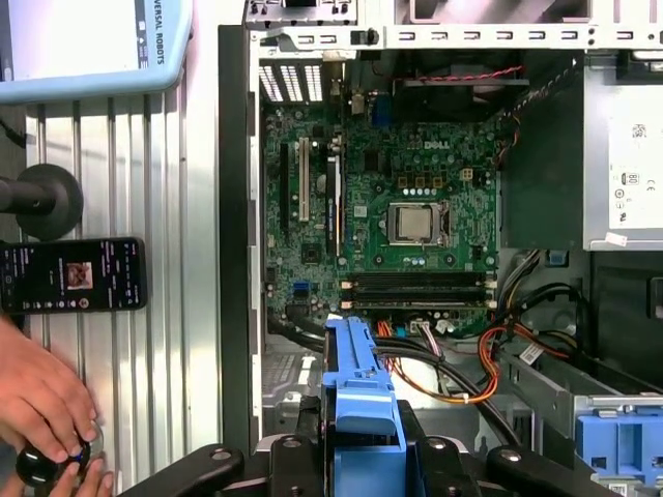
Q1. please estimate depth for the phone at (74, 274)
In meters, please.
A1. Depth: 0.443 m.

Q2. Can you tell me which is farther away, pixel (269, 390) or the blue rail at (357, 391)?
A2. Pixel (269, 390), I'd say.

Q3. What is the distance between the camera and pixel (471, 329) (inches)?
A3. 17.2 in, roughly.

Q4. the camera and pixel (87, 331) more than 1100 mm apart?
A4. Nope.

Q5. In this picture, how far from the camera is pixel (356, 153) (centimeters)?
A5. Somewhere near 43.1 cm.

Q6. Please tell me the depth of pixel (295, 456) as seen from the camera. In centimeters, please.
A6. Maybe 10.2 cm.

